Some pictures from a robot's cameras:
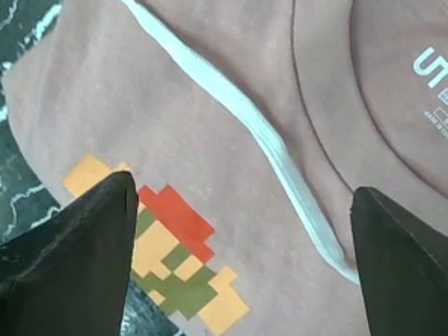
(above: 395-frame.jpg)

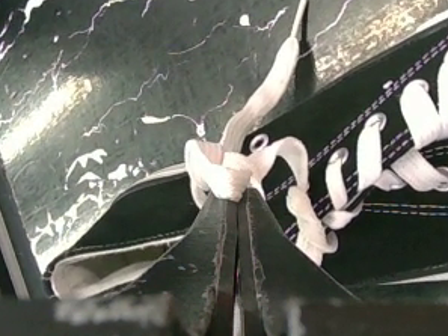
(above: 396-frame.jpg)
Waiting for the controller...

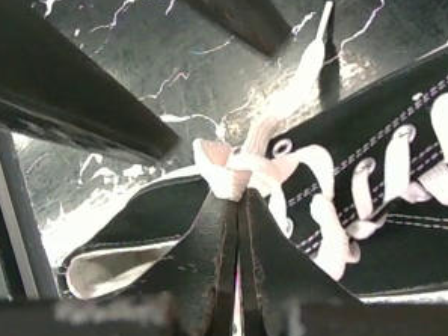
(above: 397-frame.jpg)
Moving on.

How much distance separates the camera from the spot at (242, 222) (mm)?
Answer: 116mm
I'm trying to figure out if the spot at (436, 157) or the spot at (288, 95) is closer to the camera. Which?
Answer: the spot at (436, 157)
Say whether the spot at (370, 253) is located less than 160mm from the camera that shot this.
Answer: no
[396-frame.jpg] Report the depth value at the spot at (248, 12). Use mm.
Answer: 274mm
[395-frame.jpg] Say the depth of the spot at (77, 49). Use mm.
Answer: 239mm
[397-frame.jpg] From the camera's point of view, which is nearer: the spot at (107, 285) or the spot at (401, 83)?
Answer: the spot at (401, 83)
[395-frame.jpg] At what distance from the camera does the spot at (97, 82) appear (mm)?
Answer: 237mm
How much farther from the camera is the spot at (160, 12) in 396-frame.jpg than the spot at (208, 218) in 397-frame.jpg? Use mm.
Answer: 185mm
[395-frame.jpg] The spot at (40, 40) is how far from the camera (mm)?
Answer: 258mm
